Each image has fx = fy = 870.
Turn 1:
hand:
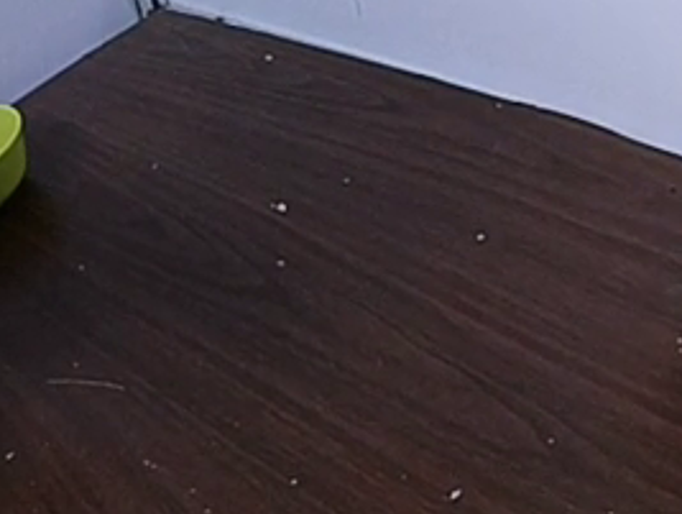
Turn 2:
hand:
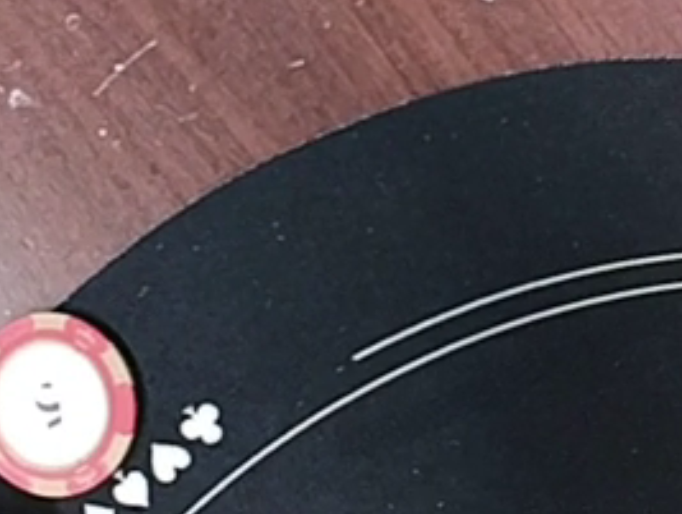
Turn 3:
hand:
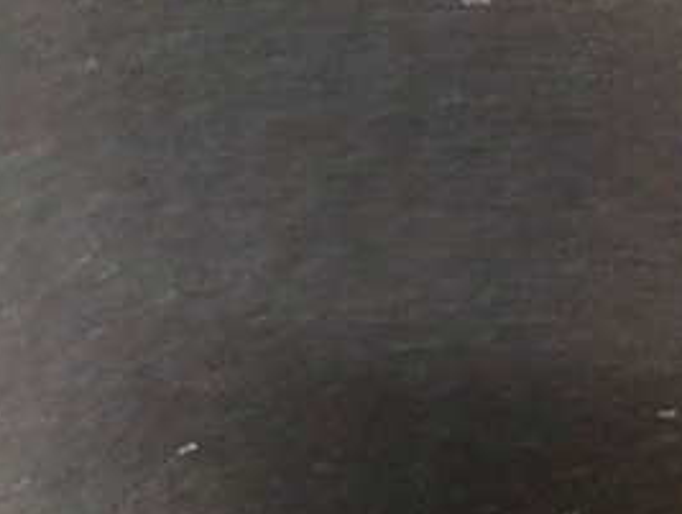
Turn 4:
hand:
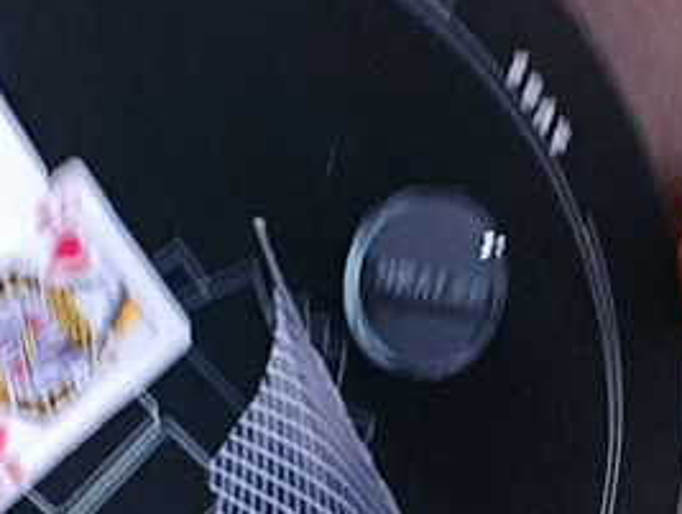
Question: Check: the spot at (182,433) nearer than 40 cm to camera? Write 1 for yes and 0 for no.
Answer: 1

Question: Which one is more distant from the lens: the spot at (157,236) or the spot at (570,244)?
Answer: the spot at (570,244)

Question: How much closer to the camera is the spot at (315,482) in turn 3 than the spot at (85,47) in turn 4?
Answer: 15.8 cm

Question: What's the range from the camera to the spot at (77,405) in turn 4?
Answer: 24.5 cm

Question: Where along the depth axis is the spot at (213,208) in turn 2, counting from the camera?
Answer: 18.5 cm

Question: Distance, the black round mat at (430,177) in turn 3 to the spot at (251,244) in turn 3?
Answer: 1.8 cm

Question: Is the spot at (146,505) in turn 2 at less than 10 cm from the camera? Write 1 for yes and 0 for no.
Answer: 0

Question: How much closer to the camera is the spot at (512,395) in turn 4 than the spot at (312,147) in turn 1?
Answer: 30.2 cm

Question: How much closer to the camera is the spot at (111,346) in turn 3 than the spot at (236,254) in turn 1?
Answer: 46.2 cm

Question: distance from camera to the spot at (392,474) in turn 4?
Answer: 29.7 cm

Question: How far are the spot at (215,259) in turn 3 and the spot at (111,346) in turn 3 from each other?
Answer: 1.5 cm

